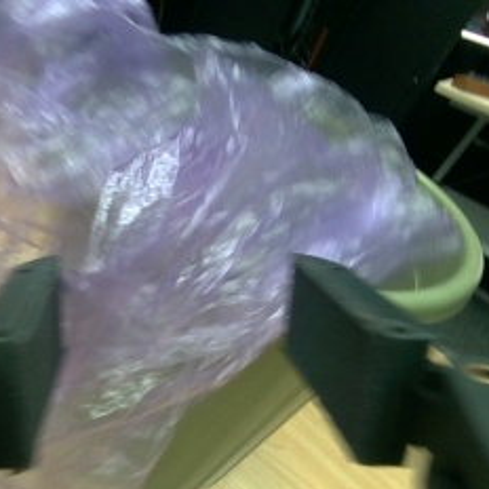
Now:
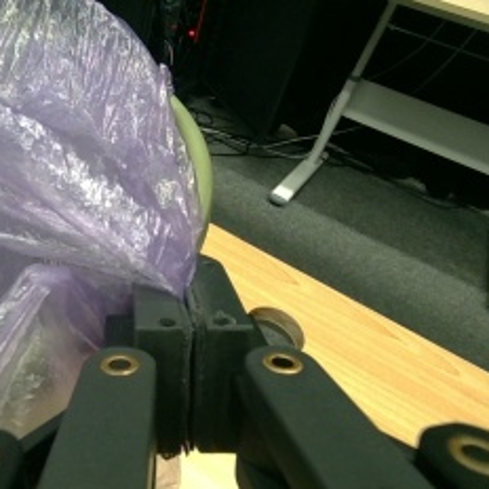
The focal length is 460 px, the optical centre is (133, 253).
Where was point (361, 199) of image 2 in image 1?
hidden
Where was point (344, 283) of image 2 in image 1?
hidden
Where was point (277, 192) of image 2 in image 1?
hidden
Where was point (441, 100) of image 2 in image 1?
out of view
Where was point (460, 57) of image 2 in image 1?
out of view
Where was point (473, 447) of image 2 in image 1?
on the gripper
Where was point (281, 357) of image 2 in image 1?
on the gripper
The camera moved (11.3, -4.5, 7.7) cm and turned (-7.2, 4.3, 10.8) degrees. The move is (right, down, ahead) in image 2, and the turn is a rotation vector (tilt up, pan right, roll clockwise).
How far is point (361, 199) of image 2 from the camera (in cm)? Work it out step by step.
Match in image 1: hidden, so can't triangulate
Depth ≈ 178.8 cm
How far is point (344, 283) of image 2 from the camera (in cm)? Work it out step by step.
Match in image 1: hidden, so can't triangulate
Depth ≈ 141.9 cm
